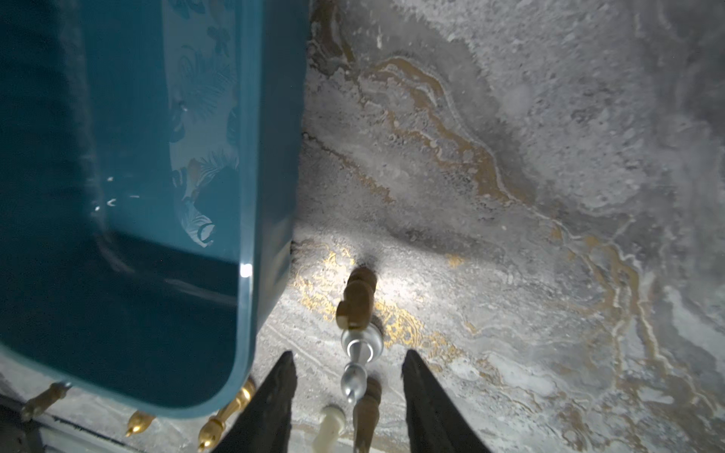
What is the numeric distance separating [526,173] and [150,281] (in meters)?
0.229

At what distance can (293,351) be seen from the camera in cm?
16.9

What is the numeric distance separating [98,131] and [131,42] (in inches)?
2.14

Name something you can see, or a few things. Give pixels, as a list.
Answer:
- dark teal storage box [251, 156]

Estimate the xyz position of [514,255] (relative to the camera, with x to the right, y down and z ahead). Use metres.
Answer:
(0.083, 0.016, 0.129)

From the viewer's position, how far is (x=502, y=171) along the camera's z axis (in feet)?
0.398

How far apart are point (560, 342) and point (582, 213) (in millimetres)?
66

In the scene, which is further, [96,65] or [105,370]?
[96,65]

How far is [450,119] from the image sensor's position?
12.0 centimetres

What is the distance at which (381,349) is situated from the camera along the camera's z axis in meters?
0.148

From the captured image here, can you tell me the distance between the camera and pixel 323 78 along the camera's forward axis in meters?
0.125

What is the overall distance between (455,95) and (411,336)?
0.405 feet

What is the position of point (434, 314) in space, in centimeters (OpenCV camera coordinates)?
(4.7, 5.0, 14.5)

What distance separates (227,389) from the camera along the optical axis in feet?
0.328

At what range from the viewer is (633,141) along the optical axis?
4.33 inches

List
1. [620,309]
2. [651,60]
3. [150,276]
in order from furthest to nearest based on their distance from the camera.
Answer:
[150,276], [620,309], [651,60]

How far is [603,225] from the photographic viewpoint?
0.391ft

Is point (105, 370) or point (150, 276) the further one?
point (150, 276)
